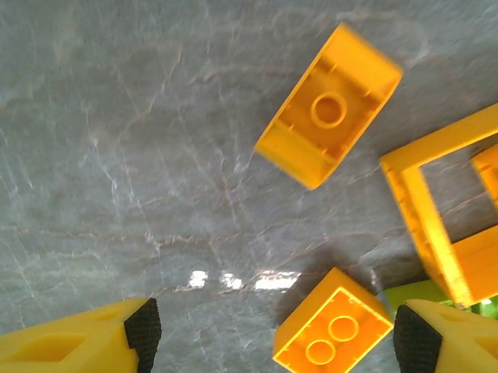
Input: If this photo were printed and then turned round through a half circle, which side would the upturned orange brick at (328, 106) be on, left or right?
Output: left
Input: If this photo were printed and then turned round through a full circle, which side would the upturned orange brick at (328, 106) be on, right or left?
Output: right
